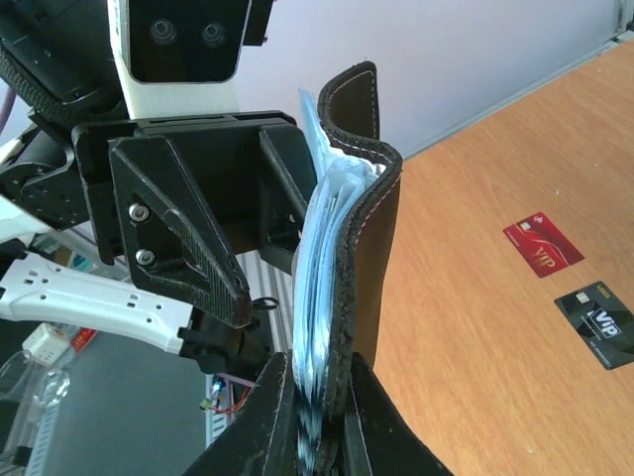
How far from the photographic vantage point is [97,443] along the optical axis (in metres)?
0.62

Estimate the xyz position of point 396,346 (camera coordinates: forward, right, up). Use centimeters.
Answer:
(48.6, 10.3, -13.9)

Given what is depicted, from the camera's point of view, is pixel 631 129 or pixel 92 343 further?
pixel 92 343

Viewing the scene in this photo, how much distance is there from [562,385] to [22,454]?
32.88 inches

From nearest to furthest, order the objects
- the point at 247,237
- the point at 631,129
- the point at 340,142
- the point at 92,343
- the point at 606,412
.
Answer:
1. the point at 340,142
2. the point at 247,237
3. the point at 606,412
4. the point at 631,129
5. the point at 92,343

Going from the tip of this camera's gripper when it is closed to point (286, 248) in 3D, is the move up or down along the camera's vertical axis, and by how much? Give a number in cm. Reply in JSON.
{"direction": "up", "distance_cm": 2.8}

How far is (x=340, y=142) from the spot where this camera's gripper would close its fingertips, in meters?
0.07

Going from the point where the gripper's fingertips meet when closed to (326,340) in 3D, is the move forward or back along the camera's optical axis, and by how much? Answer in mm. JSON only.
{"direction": "back", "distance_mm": 19}

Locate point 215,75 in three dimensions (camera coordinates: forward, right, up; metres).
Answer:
(0.164, -0.042, 0.067)

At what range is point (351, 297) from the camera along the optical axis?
0.257 ft

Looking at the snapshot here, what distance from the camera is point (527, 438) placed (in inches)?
14.57

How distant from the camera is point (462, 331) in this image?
0.46 metres

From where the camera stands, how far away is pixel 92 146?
0.508ft

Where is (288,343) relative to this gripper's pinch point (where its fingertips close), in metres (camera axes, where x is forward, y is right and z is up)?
(0.467, -0.037, -0.123)

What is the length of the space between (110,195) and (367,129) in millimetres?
111

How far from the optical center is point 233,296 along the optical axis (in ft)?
0.39

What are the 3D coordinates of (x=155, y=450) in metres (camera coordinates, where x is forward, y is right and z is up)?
(0.558, -0.230, -0.312)

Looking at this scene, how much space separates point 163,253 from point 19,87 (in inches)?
5.45

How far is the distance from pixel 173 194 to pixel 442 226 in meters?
0.49

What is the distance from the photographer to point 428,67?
2.108 feet

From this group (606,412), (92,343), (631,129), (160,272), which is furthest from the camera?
(92,343)

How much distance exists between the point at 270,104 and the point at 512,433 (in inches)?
21.56

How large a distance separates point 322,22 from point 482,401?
1.754 feet

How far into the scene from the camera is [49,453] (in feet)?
2.14

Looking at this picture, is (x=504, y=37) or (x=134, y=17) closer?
(x=134, y=17)

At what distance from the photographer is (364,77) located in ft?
0.48

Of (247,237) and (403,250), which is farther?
(403,250)
